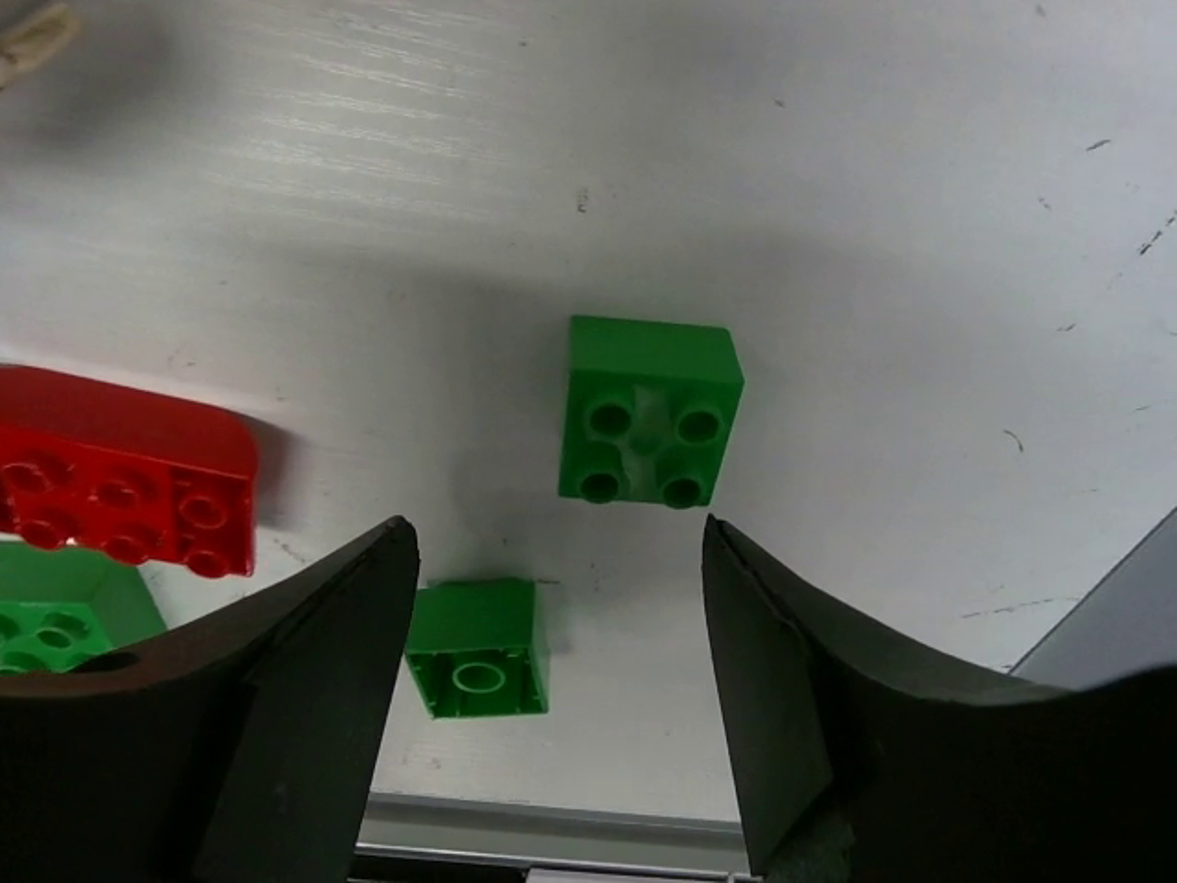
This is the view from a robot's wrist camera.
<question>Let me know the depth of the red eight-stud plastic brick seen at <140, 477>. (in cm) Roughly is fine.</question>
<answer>14 centimeters</answer>
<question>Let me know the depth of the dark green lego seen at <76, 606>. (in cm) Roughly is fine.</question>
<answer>17 centimeters</answer>
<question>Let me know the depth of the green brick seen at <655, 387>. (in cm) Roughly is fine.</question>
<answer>13 centimeters</answer>
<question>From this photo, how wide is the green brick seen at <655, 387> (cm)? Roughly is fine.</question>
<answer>3 centimeters</answer>
